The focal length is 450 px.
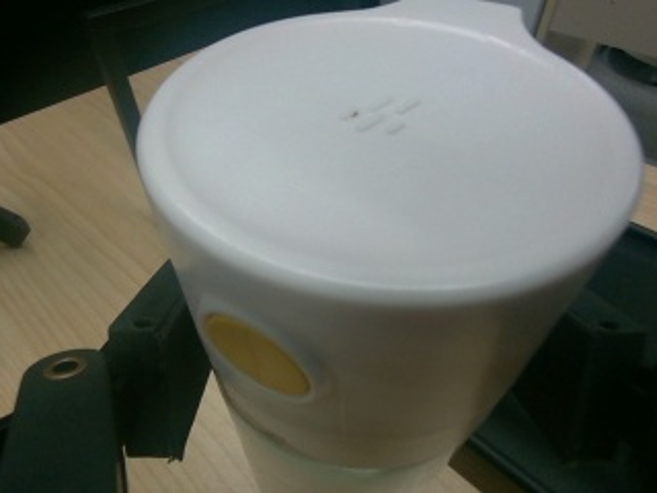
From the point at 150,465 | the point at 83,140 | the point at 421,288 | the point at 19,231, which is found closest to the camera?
the point at 421,288

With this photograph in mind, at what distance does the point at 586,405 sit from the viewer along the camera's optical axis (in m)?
0.069

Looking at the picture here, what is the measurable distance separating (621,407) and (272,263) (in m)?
0.062

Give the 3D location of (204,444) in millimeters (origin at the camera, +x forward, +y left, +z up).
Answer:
(167, 47, -75)

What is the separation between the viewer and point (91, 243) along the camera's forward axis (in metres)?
0.247

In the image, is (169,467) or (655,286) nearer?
(169,467)

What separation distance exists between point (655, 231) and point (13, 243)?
1.240ft

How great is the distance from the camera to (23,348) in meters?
0.191

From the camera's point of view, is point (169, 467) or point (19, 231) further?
point (19, 231)

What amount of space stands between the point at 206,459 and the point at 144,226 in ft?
0.482

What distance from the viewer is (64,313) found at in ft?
0.684

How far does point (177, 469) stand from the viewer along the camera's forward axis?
16.0 cm

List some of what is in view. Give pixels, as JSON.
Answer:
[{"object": "bottle", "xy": [391, 255]}]

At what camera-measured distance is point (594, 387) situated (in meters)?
0.068

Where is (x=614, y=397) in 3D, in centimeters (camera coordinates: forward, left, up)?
(6.9, -4.3, -2.3)

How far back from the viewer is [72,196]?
277 millimetres

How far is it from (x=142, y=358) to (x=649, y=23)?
1569 mm

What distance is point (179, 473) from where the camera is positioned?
6.26 inches
